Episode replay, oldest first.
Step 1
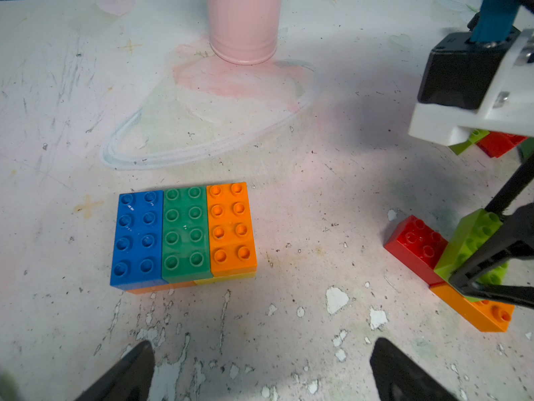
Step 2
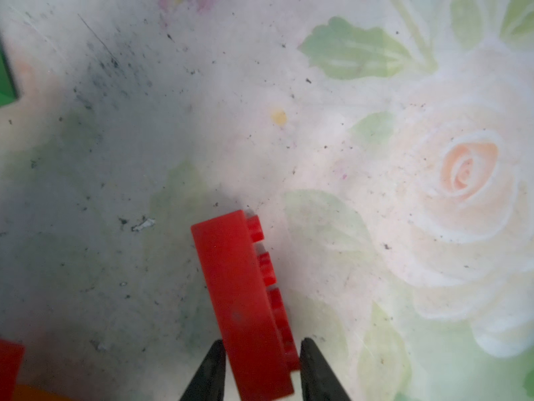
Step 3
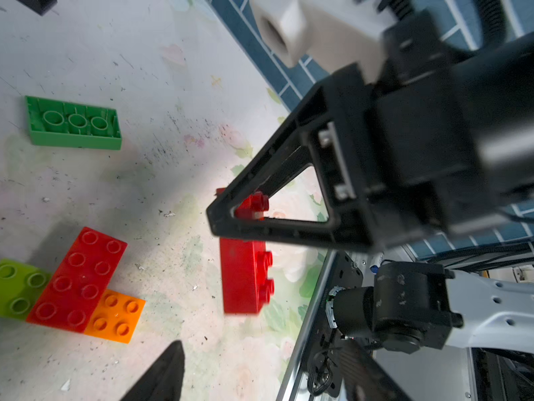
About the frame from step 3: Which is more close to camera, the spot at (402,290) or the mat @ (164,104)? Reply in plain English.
The spot at (402,290), by the look of it.
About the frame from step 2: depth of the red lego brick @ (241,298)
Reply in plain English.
The depth is 8.0 centimetres.
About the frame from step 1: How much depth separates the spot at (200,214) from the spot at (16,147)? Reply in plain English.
The spot at (16,147) is farther by 6.3 centimetres.
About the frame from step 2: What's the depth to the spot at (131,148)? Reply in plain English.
Roughly 10.3 centimetres from the viewpoint.
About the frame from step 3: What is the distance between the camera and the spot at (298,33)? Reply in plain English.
11.6 centimetres or so.
